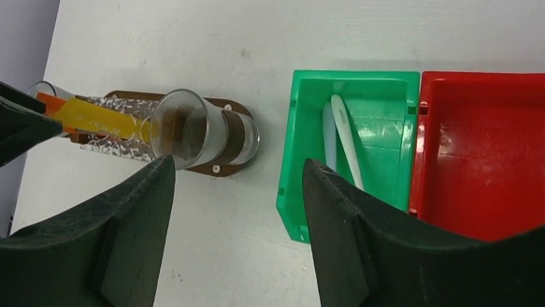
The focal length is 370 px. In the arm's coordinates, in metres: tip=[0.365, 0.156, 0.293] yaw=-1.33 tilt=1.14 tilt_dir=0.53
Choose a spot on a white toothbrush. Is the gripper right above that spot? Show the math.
White toothbrush: at (340, 113)
Where the gripper would land: (380, 180)
Error right in the image ≈ -0.035 m
Error up in the image ≈ 0.073 m
Image right, in the arm's axes = (cos(yaw), sin(yaw)) = (cos(-1.33), sin(-1.33)) = (0.238, -0.971)
Image up, in the arm's axes = (-sin(yaw), cos(yaw)) = (0.971, 0.238)
Move = error right * image right + error up * image up = -0.035 * (0.238, -0.971) + 0.073 * (0.971, 0.238) = (0.063, 0.051) m
New position = tip + move = (0.365, 0.156) + (0.063, 0.051) = (0.428, 0.207) m
Length of the move = sqrt(0.063^2 + 0.051^2) = 0.081 m
Lined up (within 0.02 m)? 0.081 >= 0.02, so no
